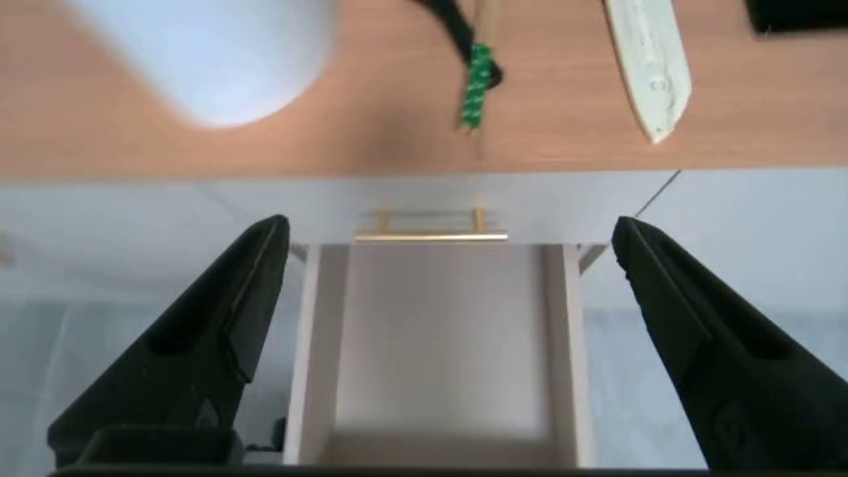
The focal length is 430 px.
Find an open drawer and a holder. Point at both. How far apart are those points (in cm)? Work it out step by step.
Open drawer: pixel (437, 358), depth ≈ 62.8 cm
Holder: pixel (225, 53), depth ≈ 23.9 cm
Offset across the image ≈ 30.7 cm
Depth offset = 62.8 - 23.9 = 38.9 cm
Straight-line distance = √(offset across the image² + depth offset²) = √(30.7² + 38.9²) = 49.6 cm
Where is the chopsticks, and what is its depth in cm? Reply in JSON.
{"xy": [475, 72], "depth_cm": 29.9}
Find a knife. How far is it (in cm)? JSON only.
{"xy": [652, 66], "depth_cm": 29.4}
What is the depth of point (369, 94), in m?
0.320
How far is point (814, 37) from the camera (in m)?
0.303
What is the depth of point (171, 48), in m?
0.223
